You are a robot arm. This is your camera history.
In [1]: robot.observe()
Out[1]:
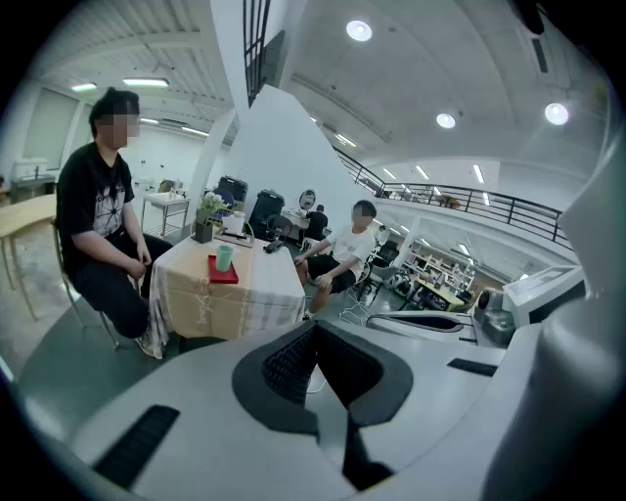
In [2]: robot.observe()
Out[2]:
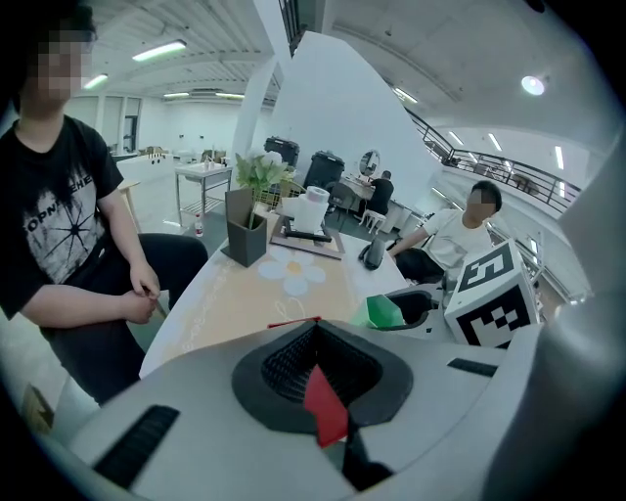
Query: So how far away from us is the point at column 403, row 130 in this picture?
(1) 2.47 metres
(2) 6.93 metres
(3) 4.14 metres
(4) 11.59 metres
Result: (1)
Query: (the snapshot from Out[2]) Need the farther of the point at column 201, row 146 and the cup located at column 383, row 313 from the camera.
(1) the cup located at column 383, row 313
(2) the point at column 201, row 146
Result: (2)
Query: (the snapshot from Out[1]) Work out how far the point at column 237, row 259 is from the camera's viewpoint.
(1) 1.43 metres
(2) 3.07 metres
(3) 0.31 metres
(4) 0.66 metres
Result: (4)
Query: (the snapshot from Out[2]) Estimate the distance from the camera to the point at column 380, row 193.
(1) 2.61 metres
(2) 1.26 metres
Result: (1)
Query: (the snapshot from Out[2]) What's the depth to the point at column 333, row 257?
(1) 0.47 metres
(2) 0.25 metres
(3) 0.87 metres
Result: (1)
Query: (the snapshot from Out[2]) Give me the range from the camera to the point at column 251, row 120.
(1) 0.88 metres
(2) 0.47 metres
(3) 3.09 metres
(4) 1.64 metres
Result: (4)
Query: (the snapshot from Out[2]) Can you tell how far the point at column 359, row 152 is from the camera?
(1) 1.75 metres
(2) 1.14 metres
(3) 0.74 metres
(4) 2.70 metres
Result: (4)
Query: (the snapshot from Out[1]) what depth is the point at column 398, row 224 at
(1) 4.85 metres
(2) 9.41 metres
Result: (1)
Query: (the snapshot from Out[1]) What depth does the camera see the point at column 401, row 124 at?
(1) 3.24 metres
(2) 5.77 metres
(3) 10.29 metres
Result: (1)
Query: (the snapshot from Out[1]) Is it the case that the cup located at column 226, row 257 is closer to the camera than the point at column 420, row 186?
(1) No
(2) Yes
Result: (2)
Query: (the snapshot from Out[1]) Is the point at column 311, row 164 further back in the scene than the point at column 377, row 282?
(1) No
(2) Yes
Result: (2)
